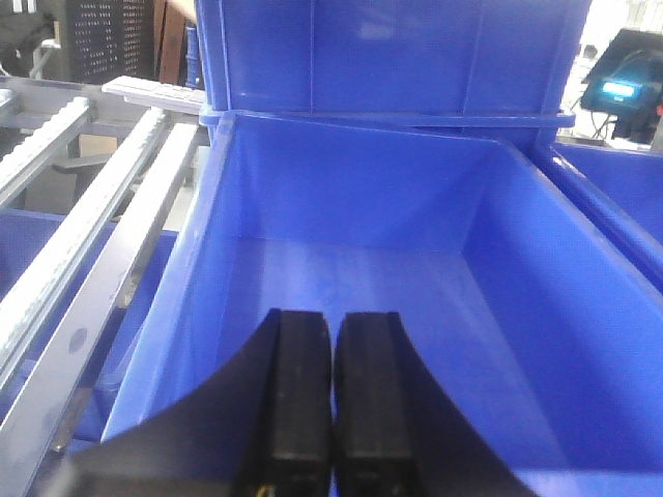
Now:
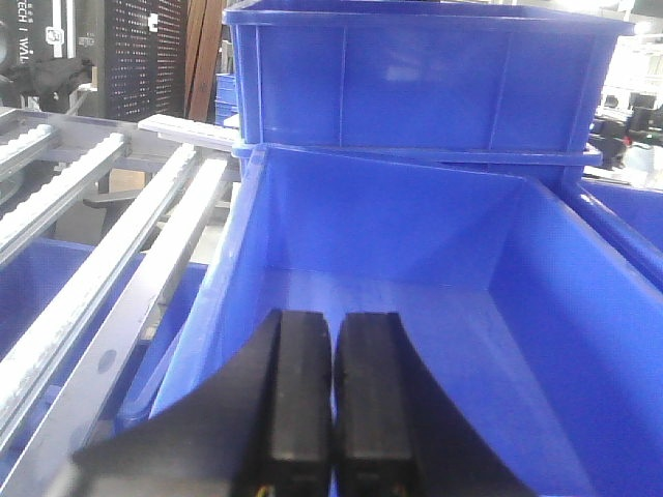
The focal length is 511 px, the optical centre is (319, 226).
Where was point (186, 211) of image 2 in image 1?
[157, 180]
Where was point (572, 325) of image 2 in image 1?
[542, 290]
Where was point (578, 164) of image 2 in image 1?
[552, 126]
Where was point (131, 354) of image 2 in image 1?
[102, 332]
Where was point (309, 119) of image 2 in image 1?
[279, 84]
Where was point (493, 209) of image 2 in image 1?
[467, 174]
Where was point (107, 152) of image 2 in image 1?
[71, 118]
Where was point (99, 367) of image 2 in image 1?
[70, 346]
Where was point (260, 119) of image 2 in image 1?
[227, 85]
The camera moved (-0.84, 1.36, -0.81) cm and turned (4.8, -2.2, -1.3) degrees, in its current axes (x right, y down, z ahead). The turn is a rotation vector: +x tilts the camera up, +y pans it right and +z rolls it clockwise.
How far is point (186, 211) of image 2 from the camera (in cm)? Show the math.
Match in image 1: (157, 180)
Lens distortion: small
Corrected for the turn = (157, 180) rotated by (-4.8, 2.2, 1.3) degrees = (180, 220)
Shift in y = 220 - 211 = 9 px, too small to triangulate
Estimated depth ~ 74.3 cm
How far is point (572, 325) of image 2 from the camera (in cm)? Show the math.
Match in image 1: (542, 290)
Lens distortion: small
Corrected for the turn = (542, 290) rotated by (-4.8, 2.2, 1.3) degrees = (567, 341)
Shift in y = 341 - 325 = 16 px
Pixels from centre = 341 - 226 = 115 px
Depth = (focal length * move down - pixels from centre * move ahead) / shift = (511 * 1.36 - 115 * (-0.81)) / 16 = (694.96 - (-93.15)) / 16 = 788.11 / 16 = 49.3 cm
